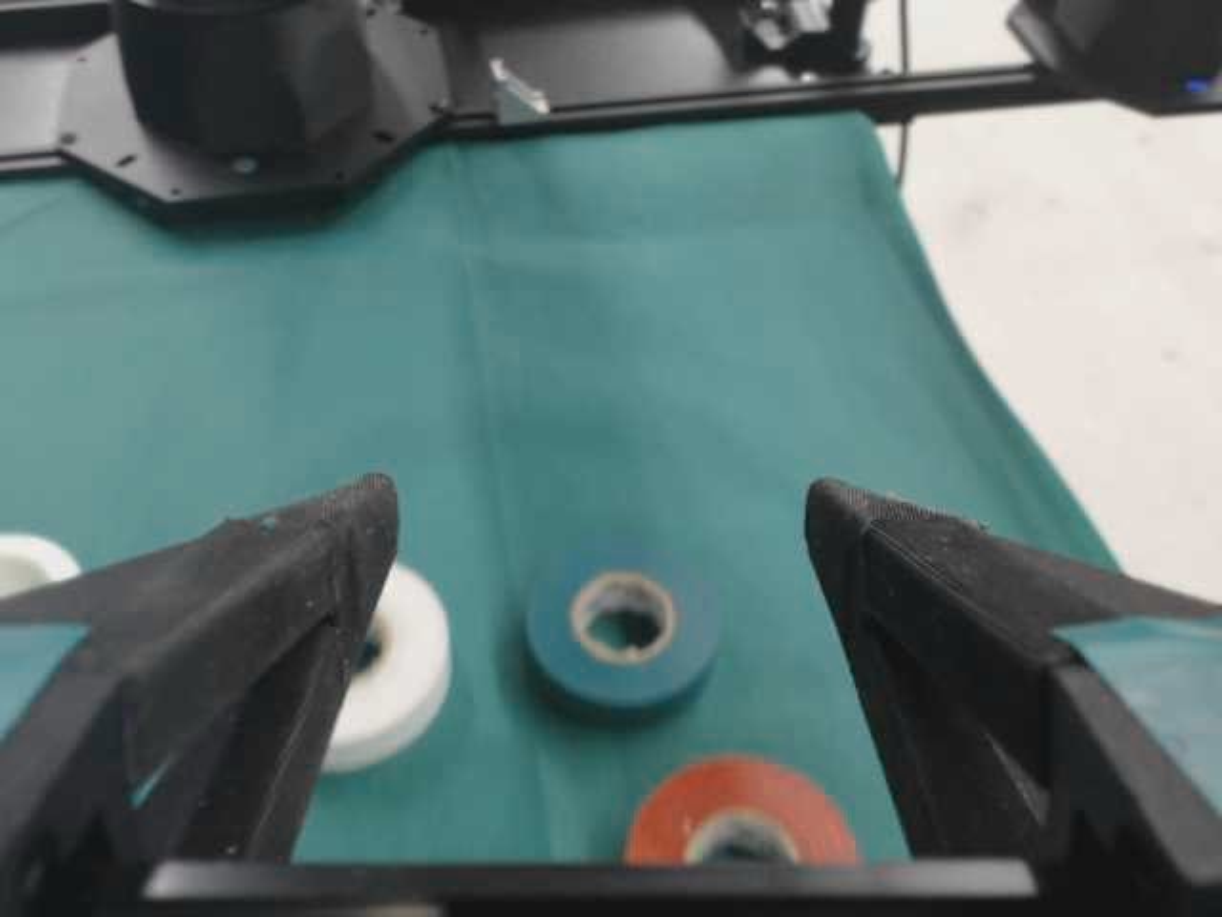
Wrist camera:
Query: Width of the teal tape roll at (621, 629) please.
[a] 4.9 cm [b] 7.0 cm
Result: [b]
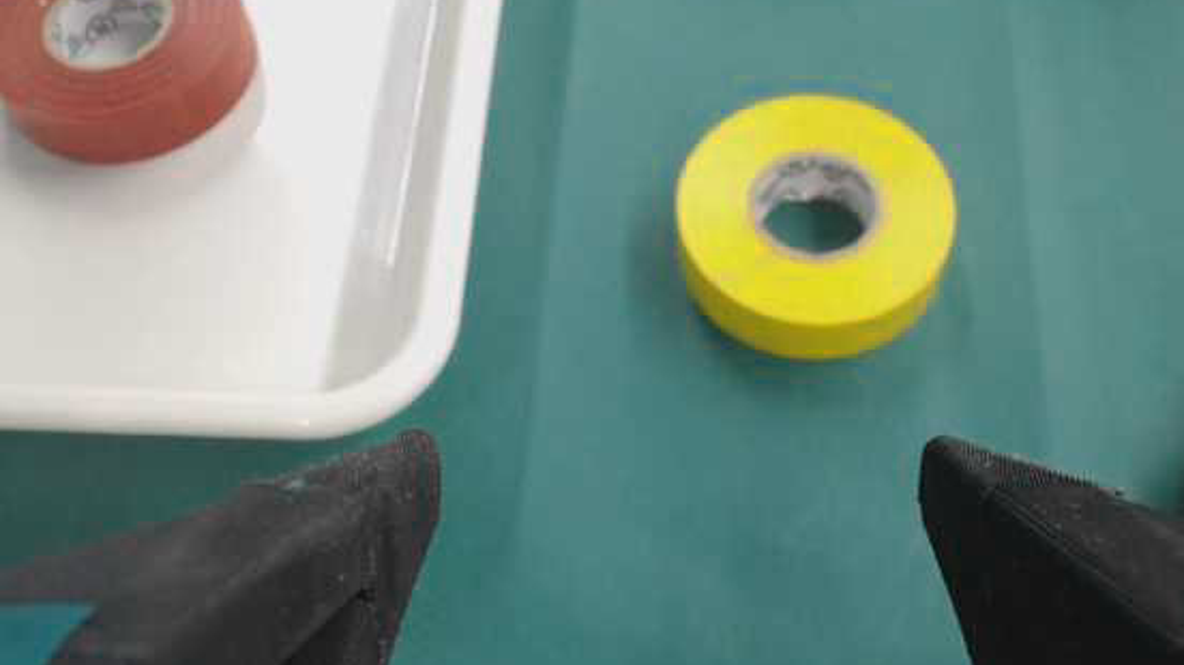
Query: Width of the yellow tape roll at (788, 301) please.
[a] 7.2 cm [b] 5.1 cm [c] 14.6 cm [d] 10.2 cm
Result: [a]
